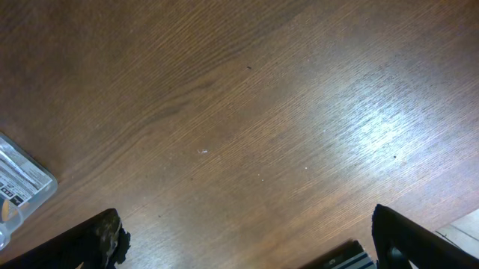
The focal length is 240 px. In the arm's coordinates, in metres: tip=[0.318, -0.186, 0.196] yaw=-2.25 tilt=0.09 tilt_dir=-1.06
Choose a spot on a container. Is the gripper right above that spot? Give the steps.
Container: at (28, 184)
Where the gripper would land: (232, 104)
Gap right in the image ~ -0.237 m
Gap up in the image ~ -0.086 m
Image right, in the arm's axes = (cos(yaw), sin(yaw)) = (cos(-2.25), sin(-2.25)) = (-0.628, -0.778)
Image up, in the arm's axes = (-sin(yaw), cos(yaw)) = (0.778, -0.628)
Move = gap right * image right + gap up * image up = -0.237 * (-0.628, -0.778) + (-0.086) * (0.778, -0.628) = (0.082, 0.238) m
Goal = tip + move = (0.318, -0.186) + (0.082, 0.238) = (0.400, 0.052) m
Length of the move = sqrt(0.082**2 + 0.238**2) = 0.252 m
Lined up (within 0.02 m)? 0.252 >= 0.02, so no
